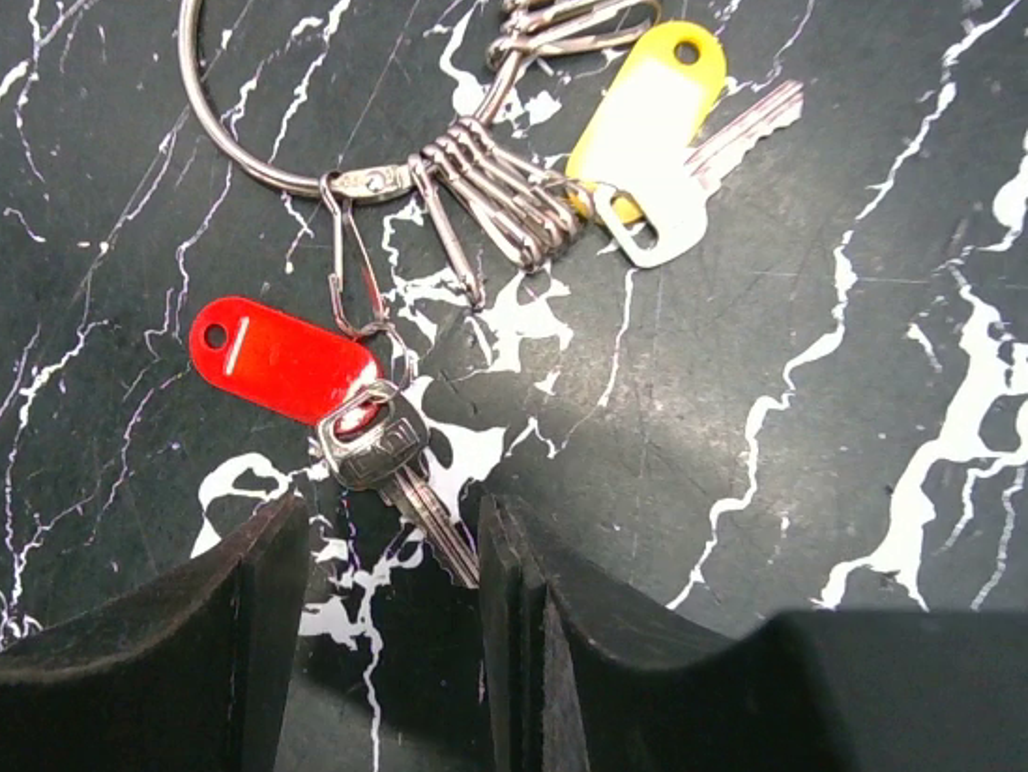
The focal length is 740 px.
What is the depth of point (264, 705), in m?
0.11
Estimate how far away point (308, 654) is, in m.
0.17
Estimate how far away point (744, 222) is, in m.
0.17
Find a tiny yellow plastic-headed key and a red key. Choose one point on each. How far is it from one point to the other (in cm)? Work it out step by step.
Tiny yellow plastic-headed key: at (667, 85), depth ~ 16.4 cm
Red key: at (298, 370), depth ~ 17.1 cm
Offset in the image plane ~ 10.5 cm
Depth offset = 17.1 - 16.4 = 0.7 cm
Total distance = sqrt(offset in the image plane**2 + depth offset**2) = sqrt(10.5**2 + 0.7**2) = 10.5 cm
